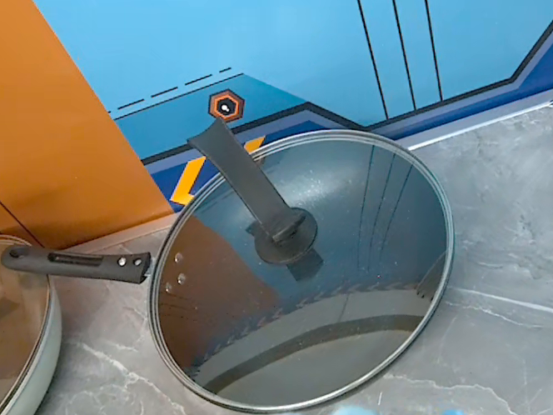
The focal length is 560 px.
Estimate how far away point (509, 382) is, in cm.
50.0
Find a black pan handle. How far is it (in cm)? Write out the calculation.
Position in the image: (29, 258)
Edge pixels: (2, 259), (149, 268)
Size in pixels = √((149 - 2)² + (268 - 259)²) = 147 px
Actual size ≈ 16.7 cm
Depth = focal length · actual size / size in pixels = 560 · 16.7 / 147 = 63.6 cm
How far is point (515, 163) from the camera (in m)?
0.649
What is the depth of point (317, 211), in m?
0.649
